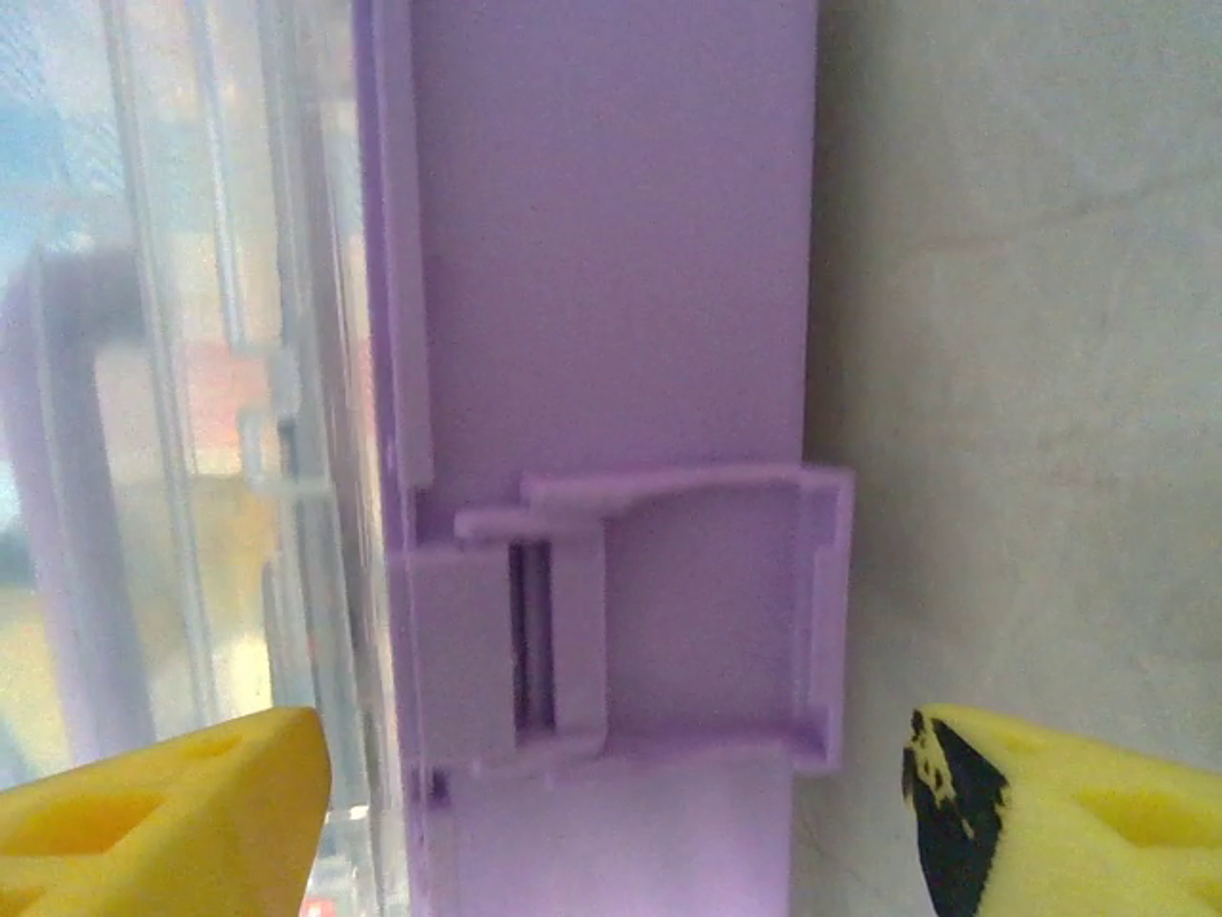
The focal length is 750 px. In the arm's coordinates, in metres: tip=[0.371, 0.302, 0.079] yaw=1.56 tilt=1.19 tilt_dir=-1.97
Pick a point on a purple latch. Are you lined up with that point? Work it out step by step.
Purple latch: at (631, 612)
Where the gripper would land if lowered vertically: (980, 665)
Gap right in the picture ≈ -0.017 m
Gap up in the picture ≈ 0.011 m
Picture right, in the arm's axes = (cos(yaw), sin(yaw)) = (cos(1.56), sin(1.56)) = (0.011, 1.000)
Picture up, in the arm's axes = (-sin(yaw), cos(yaw)) = (-1.000, 0.011)
Move = gap right × picture right + gap up × picture up = -0.017 × (0.011, 1.000) + 0.011 × (-1.000, 0.011) = (-0.011, -0.017) m
New position = tip + move = (0.371, 0.302) + (-0.011, -0.017) = (0.360, 0.285) m
Length of the move = √((-0.011)² + (-0.017)²) = 0.02025 m
Lined up (within 0.02 m)? 0.02025 ≥ 0.02, so no
